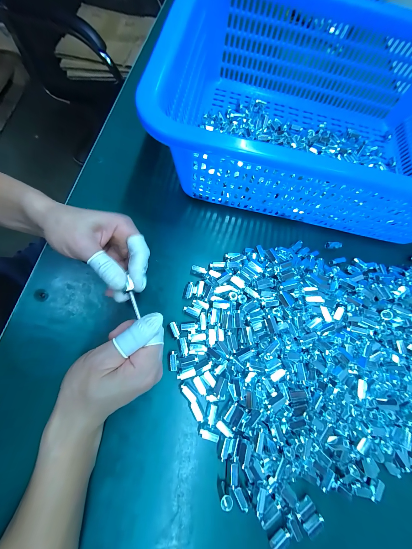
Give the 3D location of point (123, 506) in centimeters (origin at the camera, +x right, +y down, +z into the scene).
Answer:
(-8.0, 22.5, 19.3)

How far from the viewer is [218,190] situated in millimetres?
268

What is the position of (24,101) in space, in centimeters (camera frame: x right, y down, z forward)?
(-105.9, -101.5, 116.8)

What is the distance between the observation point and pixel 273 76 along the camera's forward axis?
373 mm

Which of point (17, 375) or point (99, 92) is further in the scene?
point (99, 92)

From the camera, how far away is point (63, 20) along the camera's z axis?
1.972 feet

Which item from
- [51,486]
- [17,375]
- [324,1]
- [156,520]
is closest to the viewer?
[51,486]

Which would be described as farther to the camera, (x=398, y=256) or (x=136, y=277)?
(x=398, y=256)

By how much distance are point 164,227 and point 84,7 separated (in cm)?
131.5

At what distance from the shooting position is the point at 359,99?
1.268ft

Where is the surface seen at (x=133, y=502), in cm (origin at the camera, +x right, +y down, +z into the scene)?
(-7.1, 22.2, 19.5)

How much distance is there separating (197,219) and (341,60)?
0.377m

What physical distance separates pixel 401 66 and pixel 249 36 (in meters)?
0.266

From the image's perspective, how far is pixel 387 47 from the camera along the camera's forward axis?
1.068ft

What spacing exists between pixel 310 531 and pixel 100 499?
0.683 ft

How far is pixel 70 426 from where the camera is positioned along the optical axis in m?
0.160

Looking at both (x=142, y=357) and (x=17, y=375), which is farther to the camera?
(x=17, y=375)

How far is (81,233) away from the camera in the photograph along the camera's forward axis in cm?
19.3

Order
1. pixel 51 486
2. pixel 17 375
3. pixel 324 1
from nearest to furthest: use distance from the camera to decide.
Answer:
pixel 51 486, pixel 17 375, pixel 324 1

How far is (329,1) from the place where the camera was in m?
0.290

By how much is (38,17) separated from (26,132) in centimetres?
85.5

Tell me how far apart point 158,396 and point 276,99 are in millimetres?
547

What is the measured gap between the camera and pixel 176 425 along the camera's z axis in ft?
0.718
